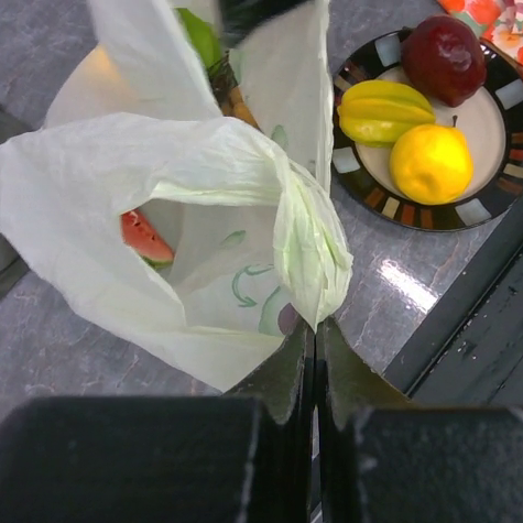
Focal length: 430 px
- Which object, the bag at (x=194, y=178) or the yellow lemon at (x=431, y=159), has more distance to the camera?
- Of the two, the bag at (x=194, y=178) and the yellow lemon at (x=431, y=159), the farther is the yellow lemon.
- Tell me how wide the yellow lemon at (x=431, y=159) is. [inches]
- Edge to edge, the yellow lemon at (x=431, y=159) spans 3.0 in.
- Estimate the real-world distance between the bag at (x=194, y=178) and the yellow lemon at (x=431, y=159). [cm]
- Between the bag at (x=194, y=178) and the yellow lemon at (x=431, y=159), the distance is 27.5 cm.
